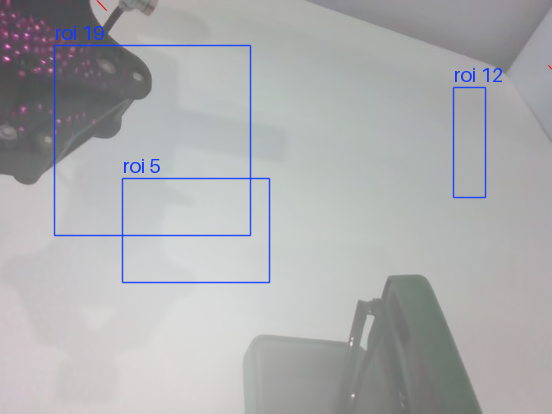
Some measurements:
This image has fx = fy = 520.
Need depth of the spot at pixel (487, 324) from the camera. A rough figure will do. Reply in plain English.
Measured from the camera, the spot at pixel (487, 324) is 37cm away.

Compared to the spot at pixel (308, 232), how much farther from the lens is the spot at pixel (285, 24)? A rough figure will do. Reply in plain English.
Along the optical axis, the spot at pixel (285, 24) is offset behind the spot at pixel (308, 232) by 22cm.

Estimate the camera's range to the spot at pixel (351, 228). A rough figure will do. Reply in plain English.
Seen from the camera, the spot at pixel (351, 228) lies at a depth of 39cm.

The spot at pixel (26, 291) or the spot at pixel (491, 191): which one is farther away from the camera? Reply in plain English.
Measured from the camera, the farther of the spot at pixel (26, 291) and the spot at pixel (491, 191) is the spot at pixel (491, 191).

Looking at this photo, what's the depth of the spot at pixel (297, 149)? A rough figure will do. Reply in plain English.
The z-distance from the camera to the spot at pixel (297, 149) is 43cm.

